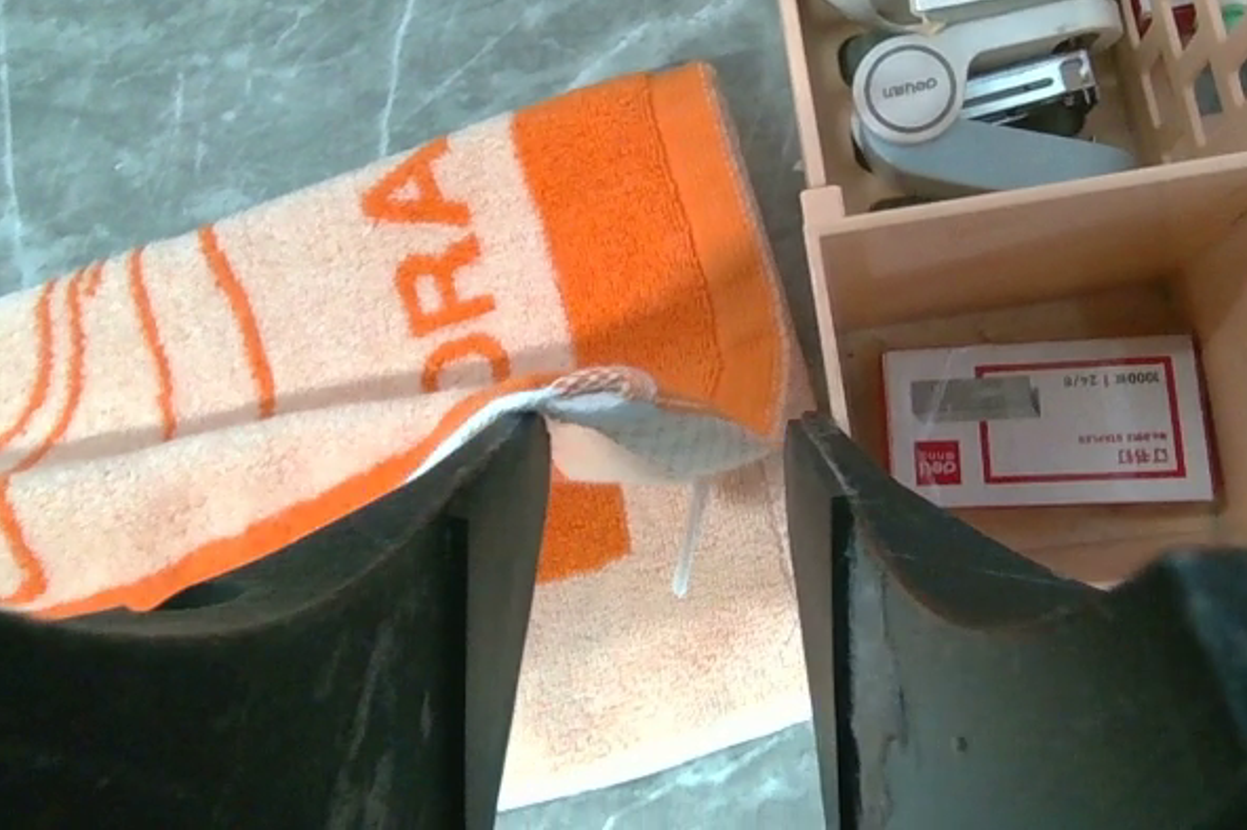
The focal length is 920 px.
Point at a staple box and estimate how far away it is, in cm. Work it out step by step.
Pixel: (1047, 422)
Endpoints: (885, 433), (1205, 417)
Span in the image = sqrt((1205 - 885)^2 + (433 - 417)^2) = 320 px
Actual span: about 6.8 cm
Depth = focal length * actual span / span in the image = 920 * 6.8 / 320 = 19.6 cm
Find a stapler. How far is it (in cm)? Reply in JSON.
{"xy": [974, 93], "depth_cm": 21.6}
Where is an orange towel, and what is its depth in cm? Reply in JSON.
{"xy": [215, 367], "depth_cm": 25.4}
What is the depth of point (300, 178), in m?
0.275
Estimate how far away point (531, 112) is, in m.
0.238
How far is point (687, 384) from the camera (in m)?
0.215
